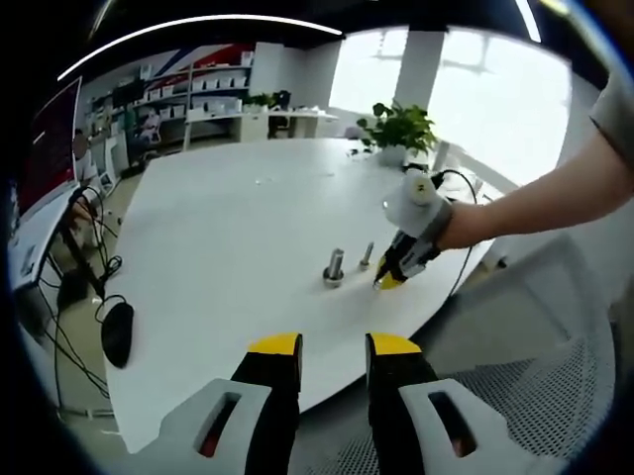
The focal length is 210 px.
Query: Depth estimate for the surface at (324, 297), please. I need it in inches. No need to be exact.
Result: 13 in
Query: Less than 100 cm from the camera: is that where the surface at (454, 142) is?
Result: no
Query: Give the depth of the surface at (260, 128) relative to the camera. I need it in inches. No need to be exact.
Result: 102 in
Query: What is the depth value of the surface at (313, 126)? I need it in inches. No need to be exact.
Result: 119 in
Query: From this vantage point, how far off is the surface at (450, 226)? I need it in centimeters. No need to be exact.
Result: 25 cm
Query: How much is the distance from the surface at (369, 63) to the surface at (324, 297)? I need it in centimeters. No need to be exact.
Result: 424 cm
